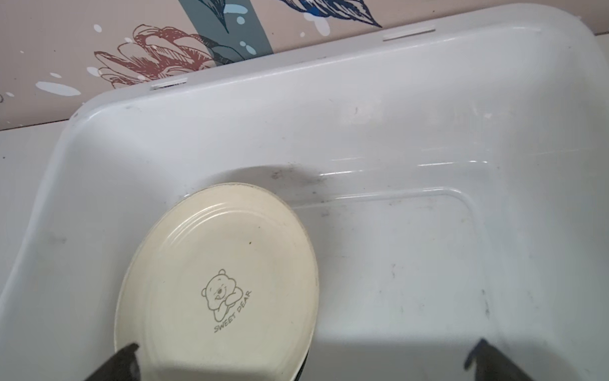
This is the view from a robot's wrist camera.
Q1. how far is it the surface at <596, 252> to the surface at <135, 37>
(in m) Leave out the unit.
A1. 0.515

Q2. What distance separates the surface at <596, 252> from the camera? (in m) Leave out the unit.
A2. 0.197

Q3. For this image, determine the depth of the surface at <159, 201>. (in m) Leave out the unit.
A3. 0.393

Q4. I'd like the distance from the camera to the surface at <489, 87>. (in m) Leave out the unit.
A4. 0.261

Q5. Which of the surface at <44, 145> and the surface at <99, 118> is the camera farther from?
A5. surface at <44, 145>

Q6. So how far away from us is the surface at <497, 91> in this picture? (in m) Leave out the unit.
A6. 0.262

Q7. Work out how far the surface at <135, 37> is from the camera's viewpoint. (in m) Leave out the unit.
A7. 0.438

